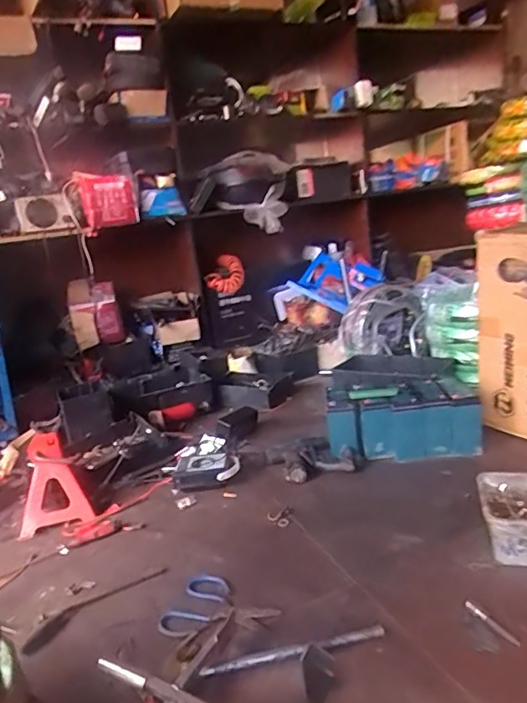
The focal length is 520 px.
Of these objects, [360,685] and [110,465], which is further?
[110,465]

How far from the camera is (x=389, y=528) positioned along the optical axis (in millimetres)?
1113

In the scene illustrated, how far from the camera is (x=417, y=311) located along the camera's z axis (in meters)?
2.08

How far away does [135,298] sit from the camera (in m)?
2.64

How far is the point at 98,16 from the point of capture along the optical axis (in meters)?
2.37

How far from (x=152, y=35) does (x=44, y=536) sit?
2.33 m

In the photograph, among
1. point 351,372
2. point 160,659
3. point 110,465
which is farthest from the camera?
point 351,372

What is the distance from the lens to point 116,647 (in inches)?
35.21

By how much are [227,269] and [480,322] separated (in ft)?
4.89

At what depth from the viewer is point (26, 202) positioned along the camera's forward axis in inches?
89.81

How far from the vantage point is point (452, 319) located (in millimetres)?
1766

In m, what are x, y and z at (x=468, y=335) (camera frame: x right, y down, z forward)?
(0.669, -0.053, 1.687)

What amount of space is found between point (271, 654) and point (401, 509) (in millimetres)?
467

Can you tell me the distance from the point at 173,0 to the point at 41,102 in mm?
805

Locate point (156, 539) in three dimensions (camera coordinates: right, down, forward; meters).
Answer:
(-0.252, 0.441, 1.215)

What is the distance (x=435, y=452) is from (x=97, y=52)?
7.699 ft

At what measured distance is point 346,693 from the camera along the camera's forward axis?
760mm

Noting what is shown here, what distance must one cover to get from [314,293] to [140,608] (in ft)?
6.29

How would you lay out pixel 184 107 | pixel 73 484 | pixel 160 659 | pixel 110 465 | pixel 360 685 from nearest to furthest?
1. pixel 360 685
2. pixel 160 659
3. pixel 73 484
4. pixel 110 465
5. pixel 184 107

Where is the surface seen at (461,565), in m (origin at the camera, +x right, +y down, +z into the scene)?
(0.371, 0.400, 0.970)

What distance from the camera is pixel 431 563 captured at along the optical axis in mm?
974

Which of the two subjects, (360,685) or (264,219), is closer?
(360,685)

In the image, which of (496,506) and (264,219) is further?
(264,219)
